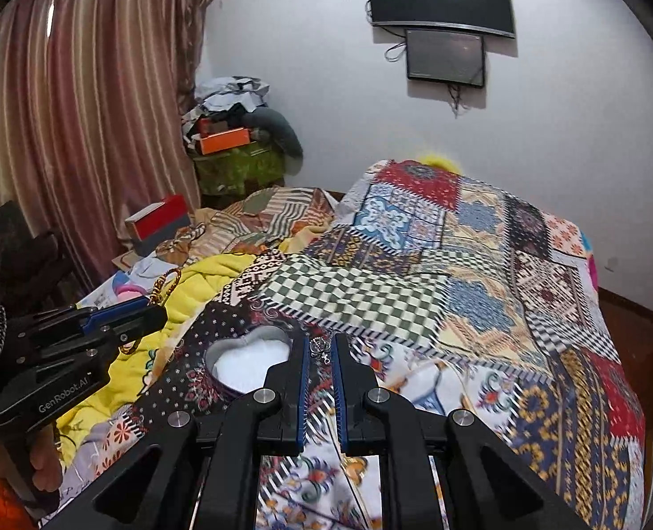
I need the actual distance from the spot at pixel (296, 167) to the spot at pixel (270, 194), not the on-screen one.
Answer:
~70.3 cm
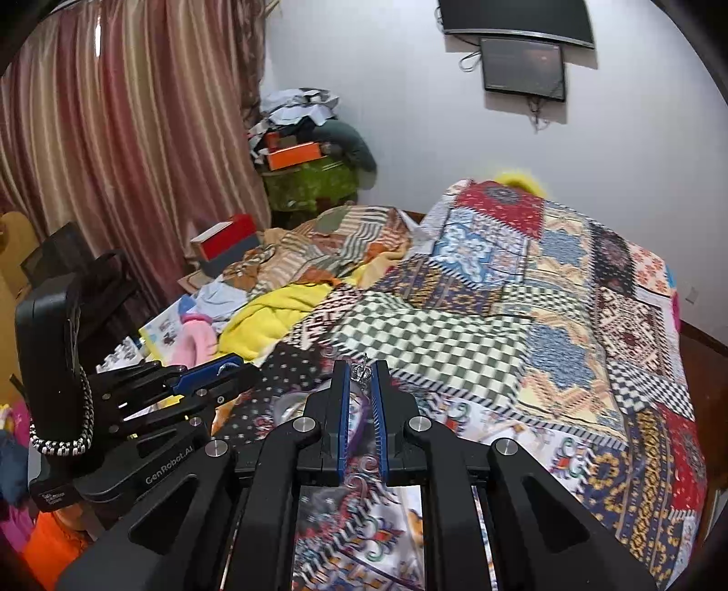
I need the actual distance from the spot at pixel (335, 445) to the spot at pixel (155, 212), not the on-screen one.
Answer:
~172.4 cm
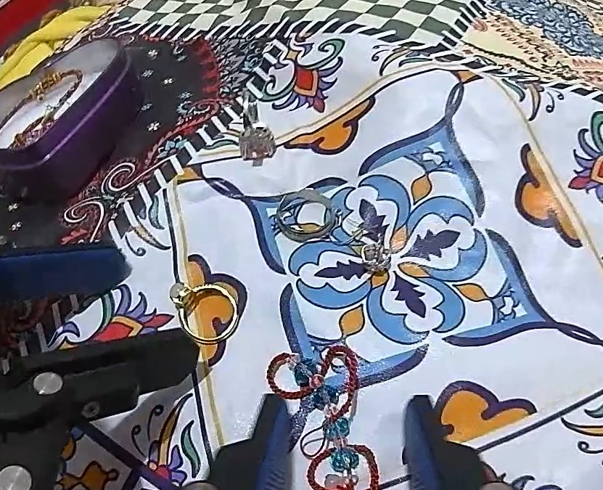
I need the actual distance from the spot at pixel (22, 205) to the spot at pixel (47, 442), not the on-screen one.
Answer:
~15.3 cm
